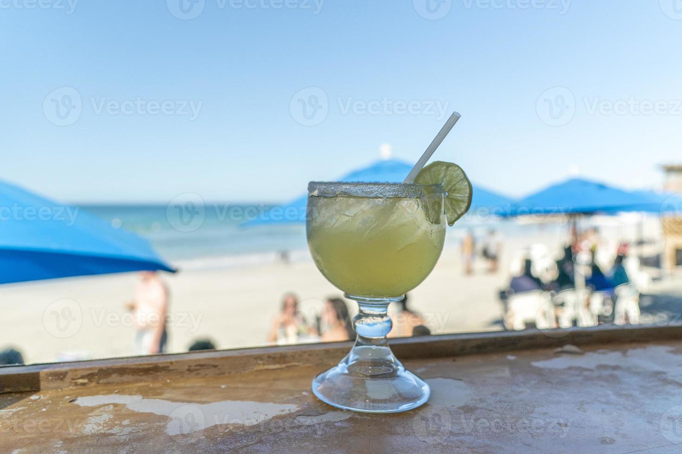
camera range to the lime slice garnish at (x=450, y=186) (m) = 0.54
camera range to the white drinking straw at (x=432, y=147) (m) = 0.52
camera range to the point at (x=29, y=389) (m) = 0.52
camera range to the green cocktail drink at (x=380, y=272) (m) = 0.52
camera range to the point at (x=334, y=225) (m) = 0.52
